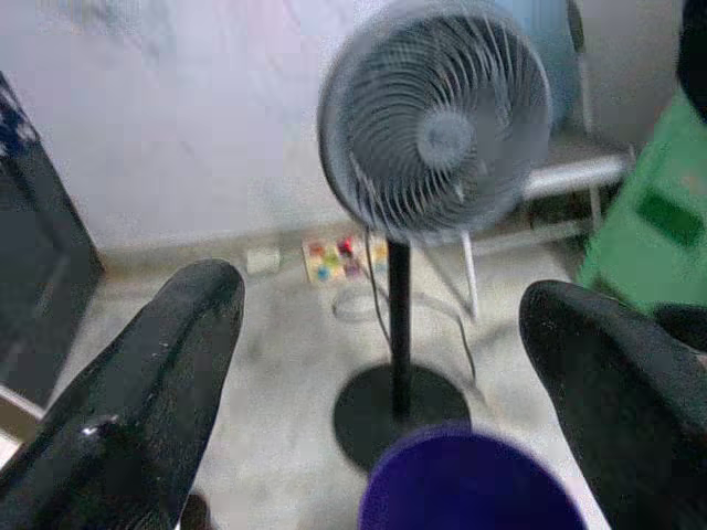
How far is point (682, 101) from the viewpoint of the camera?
91.5 centimetres

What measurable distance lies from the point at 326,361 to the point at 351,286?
27.0cm

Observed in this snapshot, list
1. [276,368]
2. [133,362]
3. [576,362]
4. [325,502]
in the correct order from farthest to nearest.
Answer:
[276,368] → [325,502] → [576,362] → [133,362]

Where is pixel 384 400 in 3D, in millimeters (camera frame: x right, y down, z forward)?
(63, 292, 970)

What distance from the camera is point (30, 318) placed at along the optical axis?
99.6 cm

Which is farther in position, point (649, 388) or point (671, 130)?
point (671, 130)

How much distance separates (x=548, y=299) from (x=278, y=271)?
128.2 cm

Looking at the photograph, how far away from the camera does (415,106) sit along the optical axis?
474mm

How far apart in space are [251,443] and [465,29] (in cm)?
84.5

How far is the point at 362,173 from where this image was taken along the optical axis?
500mm

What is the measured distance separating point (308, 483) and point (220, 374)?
0.883 meters

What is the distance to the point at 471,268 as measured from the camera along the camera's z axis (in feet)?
3.731

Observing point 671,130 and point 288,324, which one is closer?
point 671,130

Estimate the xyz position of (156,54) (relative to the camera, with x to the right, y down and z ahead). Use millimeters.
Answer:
(-481, -509, 1075)

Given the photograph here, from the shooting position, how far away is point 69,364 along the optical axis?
1.095 meters

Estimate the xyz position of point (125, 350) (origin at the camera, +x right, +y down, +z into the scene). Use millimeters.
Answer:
(-33, 12, 64)

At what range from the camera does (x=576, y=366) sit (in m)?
0.082

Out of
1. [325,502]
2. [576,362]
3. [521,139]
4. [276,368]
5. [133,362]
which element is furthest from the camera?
[276,368]

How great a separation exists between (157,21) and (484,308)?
1.064 metres

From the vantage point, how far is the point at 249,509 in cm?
84.0

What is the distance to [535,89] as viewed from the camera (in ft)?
1.595

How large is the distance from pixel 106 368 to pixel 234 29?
3.931ft

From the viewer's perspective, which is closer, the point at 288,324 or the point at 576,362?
the point at 576,362
